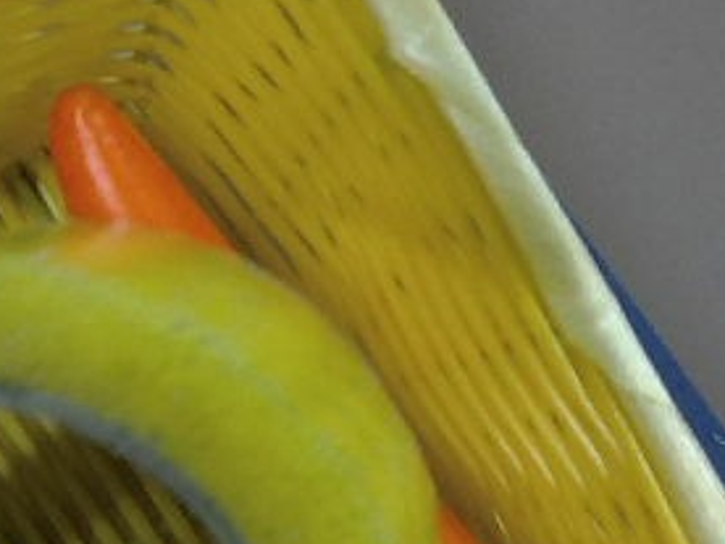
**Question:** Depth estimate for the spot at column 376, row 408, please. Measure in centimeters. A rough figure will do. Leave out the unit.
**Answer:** 16

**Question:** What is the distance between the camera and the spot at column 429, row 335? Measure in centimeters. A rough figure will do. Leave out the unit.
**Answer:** 20

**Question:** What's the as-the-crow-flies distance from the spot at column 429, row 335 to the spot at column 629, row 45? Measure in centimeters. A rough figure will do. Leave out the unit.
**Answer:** 8

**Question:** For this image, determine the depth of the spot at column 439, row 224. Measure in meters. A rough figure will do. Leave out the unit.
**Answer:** 0.18

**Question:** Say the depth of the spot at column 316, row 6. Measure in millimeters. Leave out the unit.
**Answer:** 175

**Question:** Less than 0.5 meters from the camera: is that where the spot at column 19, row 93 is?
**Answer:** yes

